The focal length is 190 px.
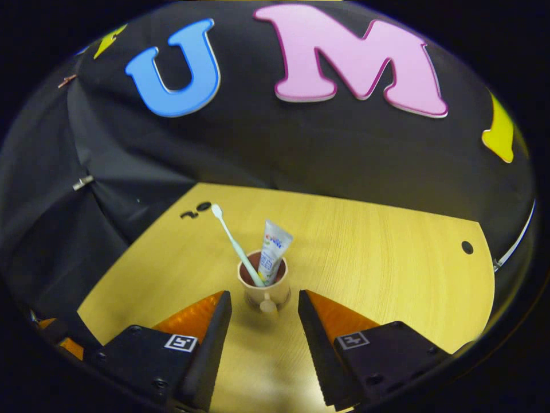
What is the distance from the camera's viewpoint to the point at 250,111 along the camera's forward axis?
37.6 centimetres

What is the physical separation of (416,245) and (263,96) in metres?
0.547

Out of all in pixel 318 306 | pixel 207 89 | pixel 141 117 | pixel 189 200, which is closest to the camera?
pixel 318 306

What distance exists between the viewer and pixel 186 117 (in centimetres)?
41.7

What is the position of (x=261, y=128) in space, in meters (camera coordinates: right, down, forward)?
(-0.030, -0.217, 0.411)

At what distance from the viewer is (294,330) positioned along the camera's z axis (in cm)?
25.5

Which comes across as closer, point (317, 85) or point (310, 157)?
point (317, 85)

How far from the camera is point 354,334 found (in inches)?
2.60

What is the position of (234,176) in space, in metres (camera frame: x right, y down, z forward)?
(-0.141, -0.119, 0.617)

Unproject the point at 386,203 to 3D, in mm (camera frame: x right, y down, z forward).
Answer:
(346, -11, 495)

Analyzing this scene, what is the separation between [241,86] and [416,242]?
1.972 feet

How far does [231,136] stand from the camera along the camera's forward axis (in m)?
0.455

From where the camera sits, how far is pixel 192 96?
1.143ft

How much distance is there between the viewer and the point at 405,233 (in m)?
0.399

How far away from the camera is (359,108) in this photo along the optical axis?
0.988 ft

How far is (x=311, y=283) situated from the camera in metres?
0.338

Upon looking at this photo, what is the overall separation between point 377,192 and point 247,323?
0.494 m

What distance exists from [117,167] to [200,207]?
46.9 cm

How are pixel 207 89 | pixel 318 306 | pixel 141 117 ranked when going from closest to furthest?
pixel 318 306
pixel 207 89
pixel 141 117

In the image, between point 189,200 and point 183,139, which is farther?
point 189,200

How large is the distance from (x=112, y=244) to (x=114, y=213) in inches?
6.84

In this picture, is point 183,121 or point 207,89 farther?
point 183,121

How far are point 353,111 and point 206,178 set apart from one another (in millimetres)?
582
